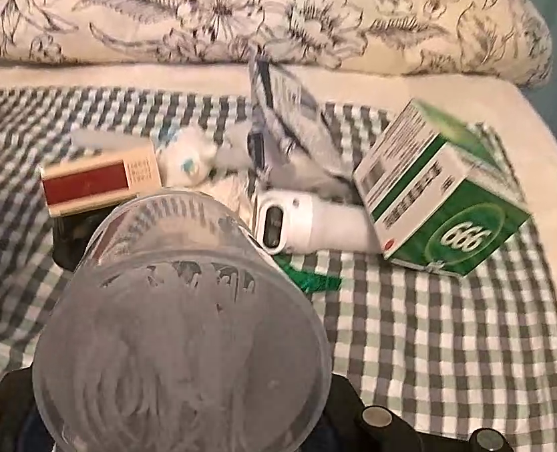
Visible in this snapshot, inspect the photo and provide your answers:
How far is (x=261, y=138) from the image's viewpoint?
363 mm

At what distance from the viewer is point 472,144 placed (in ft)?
0.824

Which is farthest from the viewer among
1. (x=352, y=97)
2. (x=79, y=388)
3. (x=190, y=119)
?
(x=352, y=97)

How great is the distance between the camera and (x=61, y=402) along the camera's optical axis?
67 millimetres

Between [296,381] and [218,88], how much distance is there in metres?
0.431

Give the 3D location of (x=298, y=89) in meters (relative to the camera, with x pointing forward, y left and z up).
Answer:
(0.355, -0.022, 0.120)

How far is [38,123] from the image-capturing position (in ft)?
1.262

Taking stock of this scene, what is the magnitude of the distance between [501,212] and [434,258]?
0.186 ft

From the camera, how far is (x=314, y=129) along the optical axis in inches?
13.49

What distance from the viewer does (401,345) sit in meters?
0.255

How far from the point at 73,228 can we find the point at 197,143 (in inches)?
4.43

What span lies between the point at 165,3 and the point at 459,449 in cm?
51.6

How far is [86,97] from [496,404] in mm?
496

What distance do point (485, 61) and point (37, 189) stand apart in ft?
1.989

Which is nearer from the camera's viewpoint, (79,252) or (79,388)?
(79,388)

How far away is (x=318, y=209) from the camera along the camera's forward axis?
0.925 ft

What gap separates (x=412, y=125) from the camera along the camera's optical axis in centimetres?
25.3

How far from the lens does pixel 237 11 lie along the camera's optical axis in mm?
452

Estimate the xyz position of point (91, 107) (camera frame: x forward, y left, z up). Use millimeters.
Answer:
(415, 205, 135)

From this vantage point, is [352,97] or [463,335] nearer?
[463,335]

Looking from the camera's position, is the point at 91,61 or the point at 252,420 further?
the point at 91,61

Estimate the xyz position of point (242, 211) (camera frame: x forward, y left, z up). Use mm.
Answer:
(288, 25, 10)

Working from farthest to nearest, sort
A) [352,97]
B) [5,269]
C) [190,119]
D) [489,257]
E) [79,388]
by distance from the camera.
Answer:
1. [352,97]
2. [190,119]
3. [489,257]
4. [5,269]
5. [79,388]
